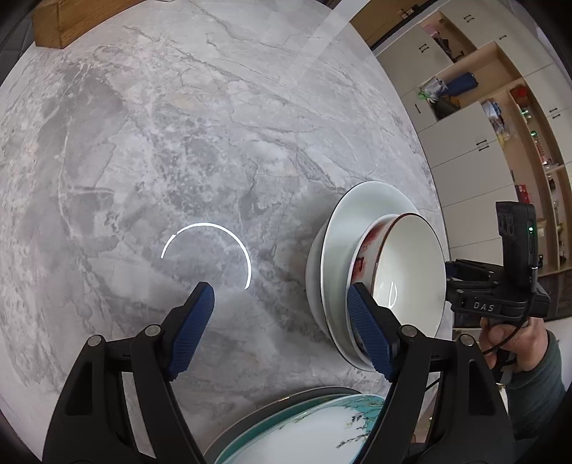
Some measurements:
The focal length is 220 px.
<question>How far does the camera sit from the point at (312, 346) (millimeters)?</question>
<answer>Roughly 190 mm.</answer>
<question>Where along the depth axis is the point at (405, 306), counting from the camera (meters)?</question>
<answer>The depth is 0.186 m.</answer>
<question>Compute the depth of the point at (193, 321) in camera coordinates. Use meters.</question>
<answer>Estimated at 0.086 m.</answer>
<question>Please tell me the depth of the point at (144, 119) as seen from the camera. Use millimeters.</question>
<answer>It's 162 mm away.</answer>
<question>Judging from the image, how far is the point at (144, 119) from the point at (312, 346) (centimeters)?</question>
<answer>Just about 27.0 cm.</answer>
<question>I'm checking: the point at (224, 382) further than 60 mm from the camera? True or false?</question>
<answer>true</answer>
